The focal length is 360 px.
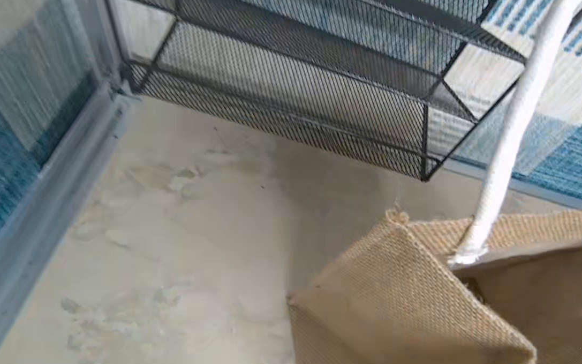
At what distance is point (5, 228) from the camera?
40.6 centimetres

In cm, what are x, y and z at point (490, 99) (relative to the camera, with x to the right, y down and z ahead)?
(27.7, -10.8, 46.2)

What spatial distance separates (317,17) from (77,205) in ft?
1.02

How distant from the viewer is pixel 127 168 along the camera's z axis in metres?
0.42

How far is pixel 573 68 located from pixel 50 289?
0.61 metres

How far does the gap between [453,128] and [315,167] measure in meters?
0.22

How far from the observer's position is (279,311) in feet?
1.20

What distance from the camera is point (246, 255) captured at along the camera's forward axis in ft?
1.27

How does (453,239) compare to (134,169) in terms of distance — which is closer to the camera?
(453,239)

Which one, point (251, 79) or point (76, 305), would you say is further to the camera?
point (251, 79)

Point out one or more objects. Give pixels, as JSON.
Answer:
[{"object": "bag", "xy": [428, 348]}]

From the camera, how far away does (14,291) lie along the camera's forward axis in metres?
0.36

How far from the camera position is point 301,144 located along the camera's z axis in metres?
0.46

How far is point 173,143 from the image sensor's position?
44.1cm

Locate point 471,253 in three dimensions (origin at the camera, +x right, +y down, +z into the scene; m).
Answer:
(0.101, 0.037, 0.186)

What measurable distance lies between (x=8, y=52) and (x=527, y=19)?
0.52 metres

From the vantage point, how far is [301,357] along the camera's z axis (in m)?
0.34

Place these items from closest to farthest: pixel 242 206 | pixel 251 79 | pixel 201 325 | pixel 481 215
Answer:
pixel 481 215 → pixel 201 325 → pixel 242 206 → pixel 251 79
